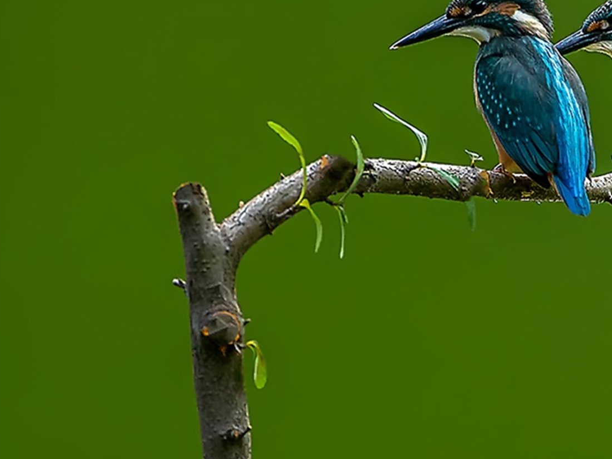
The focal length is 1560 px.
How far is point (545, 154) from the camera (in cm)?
65.9
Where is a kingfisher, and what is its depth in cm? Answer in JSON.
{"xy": [524, 83], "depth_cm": 68.1}
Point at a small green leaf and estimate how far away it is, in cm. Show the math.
Pixel: (296, 148)
Edge pixels: (272, 121), (305, 197)
Span in pixels = sqrt((305 - 272)^2 + (197 - 121)^2) = 83 px
Physical span ≈ 3.1 cm
Distance from the camera = focal length * physical span / span in pixels = 1560 * 3.1 / 83 = 58.3 cm
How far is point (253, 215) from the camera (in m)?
0.582
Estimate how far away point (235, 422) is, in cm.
57.5
